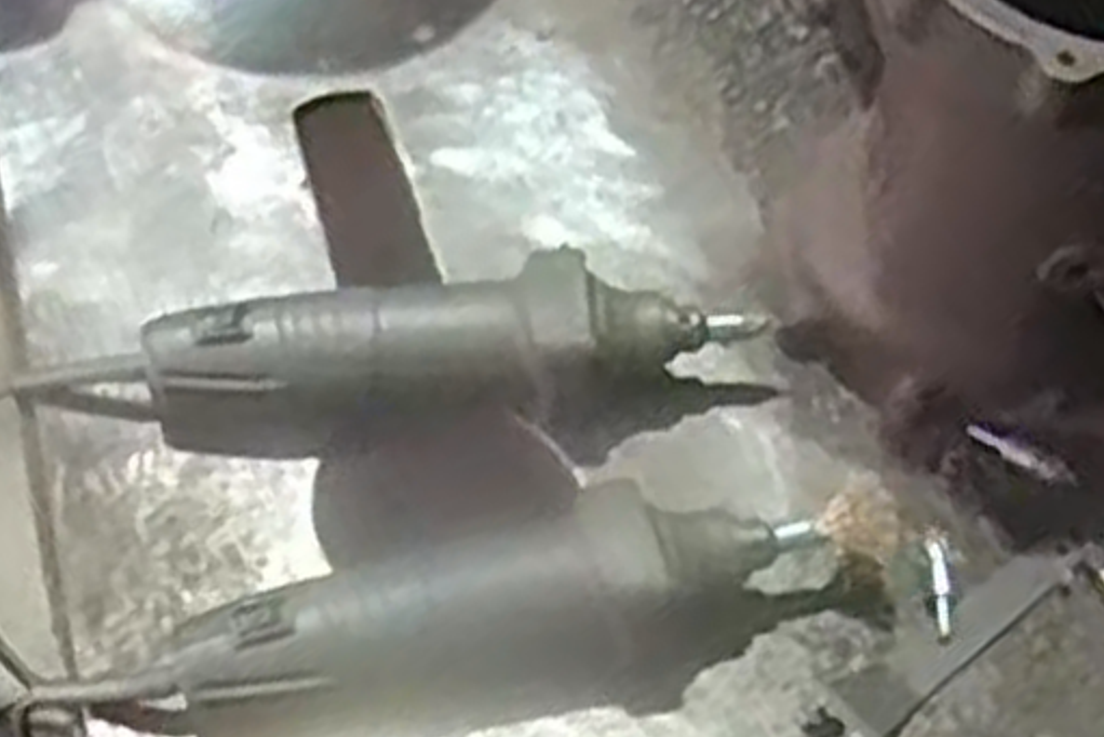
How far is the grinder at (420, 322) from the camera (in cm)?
77.3
